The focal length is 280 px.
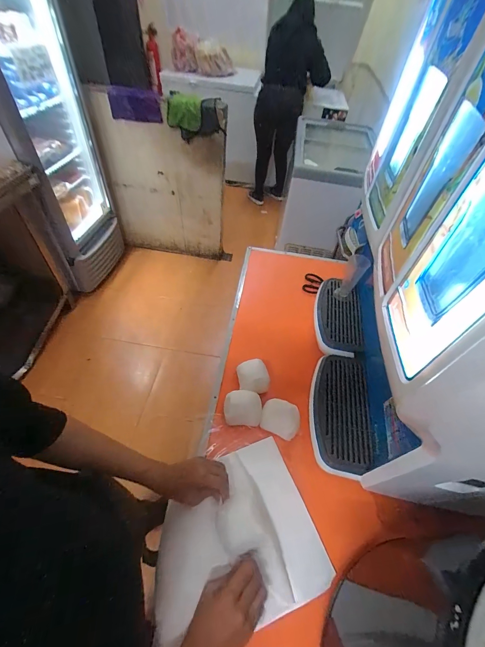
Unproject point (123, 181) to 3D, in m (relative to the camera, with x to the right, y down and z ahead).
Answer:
(-0.803, -0.953, 1.906)

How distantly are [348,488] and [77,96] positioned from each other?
2178 mm

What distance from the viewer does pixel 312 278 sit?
949 mm

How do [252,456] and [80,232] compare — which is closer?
[252,456]

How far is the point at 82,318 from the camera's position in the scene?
1.785 m

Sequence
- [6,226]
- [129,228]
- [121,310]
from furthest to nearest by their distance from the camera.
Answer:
1. [129,228]
2. [121,310]
3. [6,226]

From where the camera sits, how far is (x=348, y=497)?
0.563 metres

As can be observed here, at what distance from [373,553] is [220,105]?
178.5 centimetres

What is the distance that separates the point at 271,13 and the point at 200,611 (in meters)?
3.084

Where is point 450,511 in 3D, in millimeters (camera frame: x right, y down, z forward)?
(374, 337, 508)

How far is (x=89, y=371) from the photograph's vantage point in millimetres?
1647

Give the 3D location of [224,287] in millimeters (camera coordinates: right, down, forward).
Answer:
(-125, -255, 2014)

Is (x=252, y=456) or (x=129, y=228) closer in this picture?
(x=252, y=456)

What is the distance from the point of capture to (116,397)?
1586 millimetres

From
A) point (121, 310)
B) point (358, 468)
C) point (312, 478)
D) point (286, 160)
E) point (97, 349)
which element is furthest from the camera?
point (286, 160)

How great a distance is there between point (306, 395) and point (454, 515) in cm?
33.2

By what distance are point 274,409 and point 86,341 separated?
150.4cm

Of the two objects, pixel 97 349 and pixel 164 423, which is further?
pixel 97 349

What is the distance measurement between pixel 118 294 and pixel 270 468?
1748 millimetres

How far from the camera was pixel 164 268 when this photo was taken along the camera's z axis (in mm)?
2152

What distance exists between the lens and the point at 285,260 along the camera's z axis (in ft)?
3.398

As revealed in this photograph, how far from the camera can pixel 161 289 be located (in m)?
2.088

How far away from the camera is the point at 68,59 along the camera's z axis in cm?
160.1
